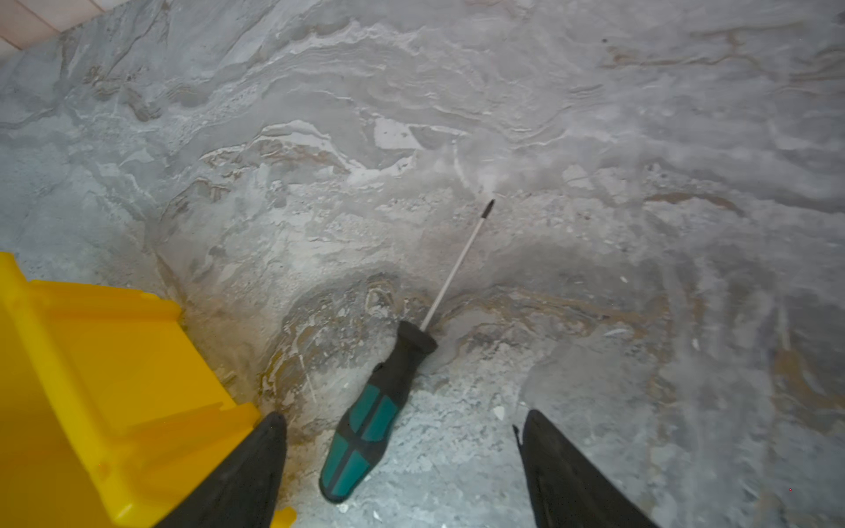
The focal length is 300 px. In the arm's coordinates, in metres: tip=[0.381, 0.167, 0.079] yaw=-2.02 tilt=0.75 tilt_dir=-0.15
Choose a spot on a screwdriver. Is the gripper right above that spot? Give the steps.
Screwdriver: pixel (362, 433)
Spot straight below the gripper: (434, 392)
Offset right in the picture ~ -0.030 m
Offset up in the picture ~ -0.013 m
Picture right, in the arm's axes = (cos(yaw), sin(yaw)) = (cos(-2.02), sin(-2.02)) = (-0.434, -0.901)
Picture up, in the arm's axes = (-sin(yaw), cos(yaw)) = (0.901, -0.434)
Move = offset right * picture right + offset up * picture up = -0.030 * (-0.434, -0.901) + (-0.013) * (0.901, -0.434) = (0.001, 0.033) m
Target = tip + move = (0.381, 0.167) + (0.001, 0.033) = (0.382, 0.200) m
Distance to move = sqrt(0.001**2 + 0.033**2) = 0.033 m
Lined up (within 0.02 m)? 0.033 >= 0.02, so no
